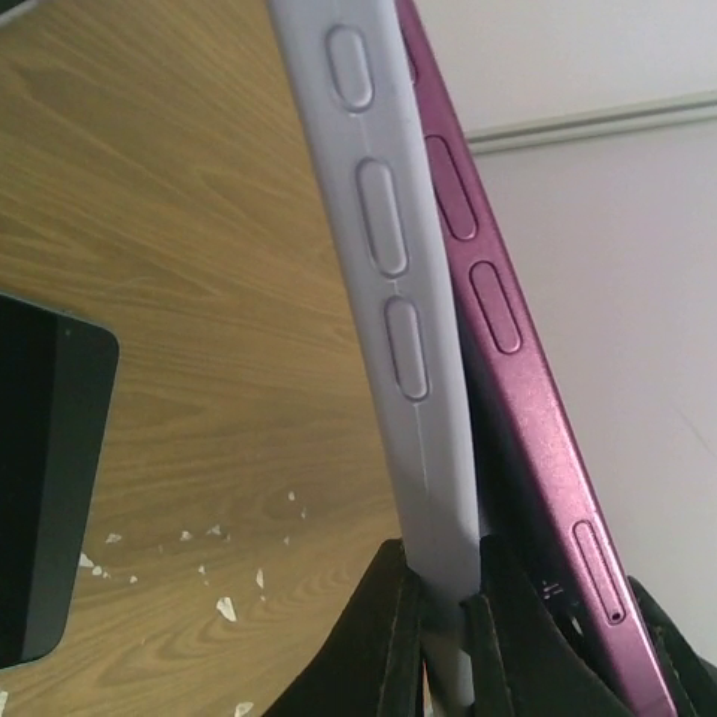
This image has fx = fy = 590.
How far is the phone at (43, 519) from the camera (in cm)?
24.9
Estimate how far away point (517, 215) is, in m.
0.819
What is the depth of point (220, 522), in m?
0.359
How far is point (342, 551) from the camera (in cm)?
50.1
